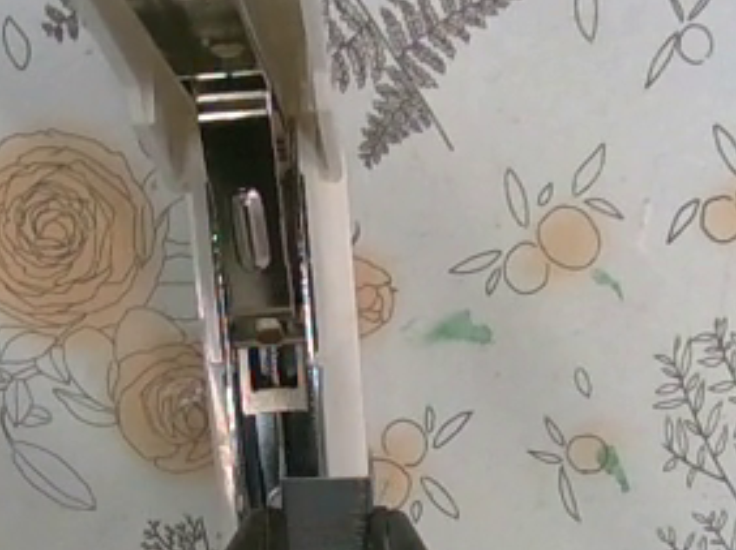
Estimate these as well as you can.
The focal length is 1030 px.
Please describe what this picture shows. The picture shows what appears to be an open stapler with a pale body, seen from above on a white surface decorated with line-drawn flowers, leaves and orange-tinted round fruits or berries, with a dark gripper at the bottom edge.
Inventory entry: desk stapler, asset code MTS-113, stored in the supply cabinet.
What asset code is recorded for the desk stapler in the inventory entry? MTS-113
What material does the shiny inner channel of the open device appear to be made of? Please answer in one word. Metal
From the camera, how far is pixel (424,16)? 195 mm
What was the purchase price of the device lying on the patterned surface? The photo cannot show that.
